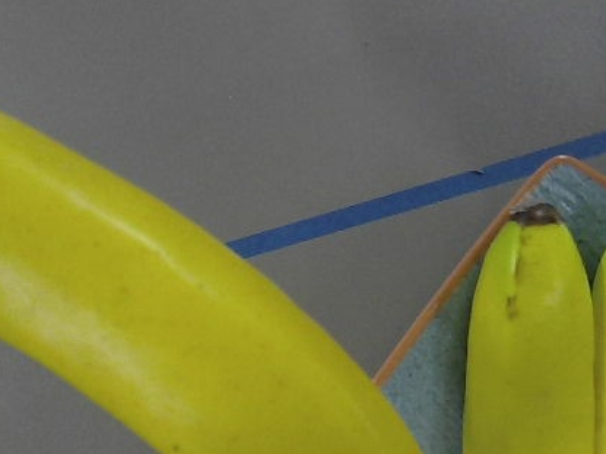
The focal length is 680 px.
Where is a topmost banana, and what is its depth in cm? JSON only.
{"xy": [15, 231], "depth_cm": 10.4}
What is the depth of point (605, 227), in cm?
24.5
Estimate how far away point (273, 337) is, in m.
0.11
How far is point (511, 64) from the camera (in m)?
0.32
